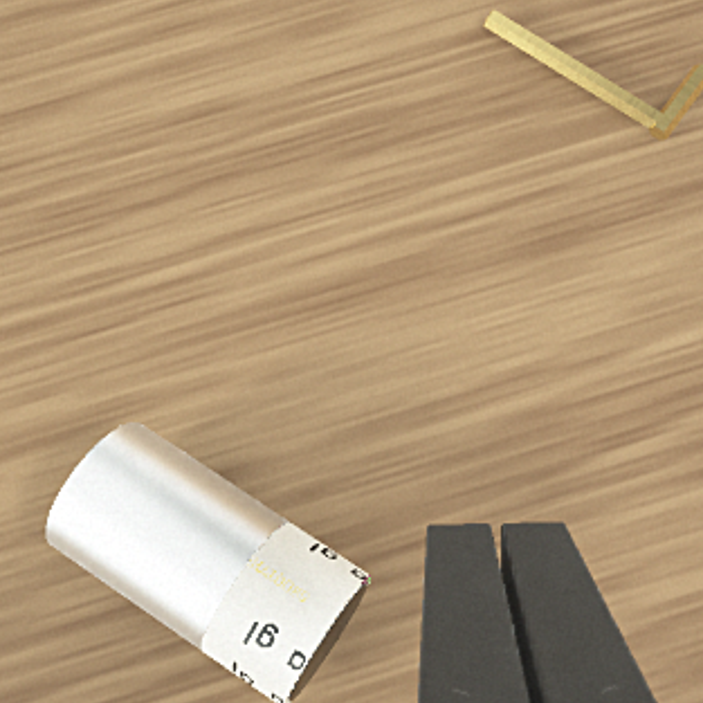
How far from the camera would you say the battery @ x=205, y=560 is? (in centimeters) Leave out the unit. 17.1
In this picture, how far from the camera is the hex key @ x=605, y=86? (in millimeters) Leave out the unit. 214
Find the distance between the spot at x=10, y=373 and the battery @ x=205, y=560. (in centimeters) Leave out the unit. 6.5
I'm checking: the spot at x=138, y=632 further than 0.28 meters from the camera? no
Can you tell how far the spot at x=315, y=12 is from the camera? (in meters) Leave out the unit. 0.228
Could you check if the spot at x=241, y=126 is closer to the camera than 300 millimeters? yes
